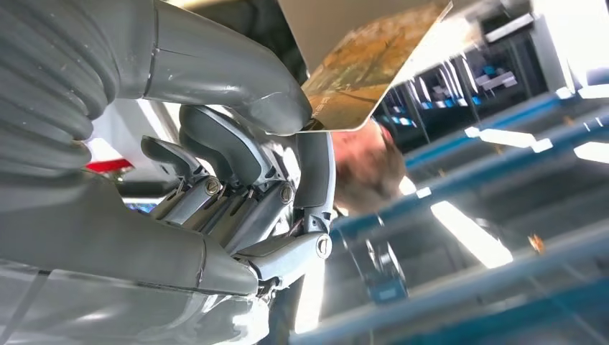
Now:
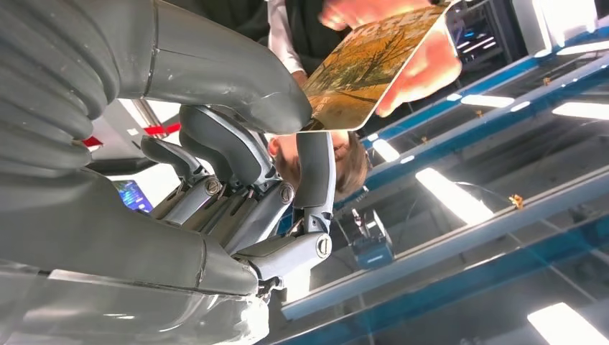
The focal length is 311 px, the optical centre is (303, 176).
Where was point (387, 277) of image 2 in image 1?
[399, 313]
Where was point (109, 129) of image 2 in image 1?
[141, 155]
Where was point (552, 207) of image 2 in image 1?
[575, 252]
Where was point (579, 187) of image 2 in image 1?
[604, 233]
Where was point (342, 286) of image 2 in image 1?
[352, 320]
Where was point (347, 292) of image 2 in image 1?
[358, 327]
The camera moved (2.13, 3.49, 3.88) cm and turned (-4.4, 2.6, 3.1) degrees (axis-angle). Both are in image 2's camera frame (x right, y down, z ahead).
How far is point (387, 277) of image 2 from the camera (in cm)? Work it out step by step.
In image 1: (399, 313)
Lens distortion: small
Corrected for the turn = (399, 313) rotated by (4.4, -2.6, -3.1) degrees = (387, 279)
Disparity in y = 279 - 277 = 2 px, too small to triangulate
Depth: about 235.0 cm
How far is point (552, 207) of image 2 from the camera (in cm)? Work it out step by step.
In image 1: (575, 252)
Lens distortion: small
Corrected for the turn = (575, 252) rotated by (4.4, -2.6, -3.1) degrees = (550, 211)
Disparity in y = 211 - 207 = 4 px, too small to triangulate
Depth: about 214.3 cm
